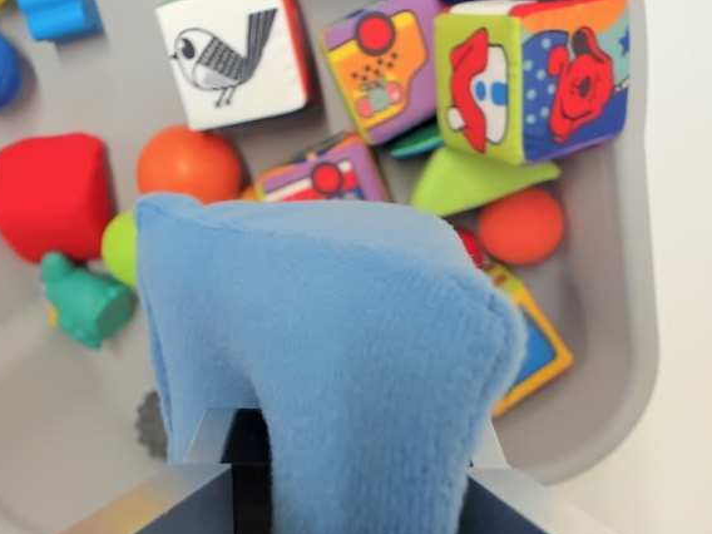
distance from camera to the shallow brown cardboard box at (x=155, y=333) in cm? not in frame
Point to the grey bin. (x=18, y=423)
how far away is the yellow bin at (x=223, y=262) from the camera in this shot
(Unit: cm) no yellow bin in view
